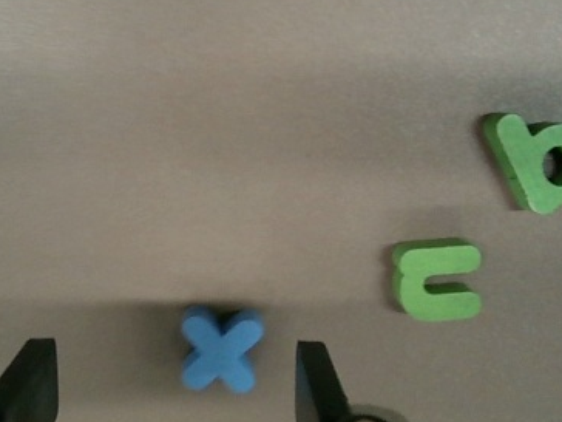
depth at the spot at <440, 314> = 18.8cm
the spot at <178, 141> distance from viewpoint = 17.5cm
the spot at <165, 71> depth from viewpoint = 16.9cm
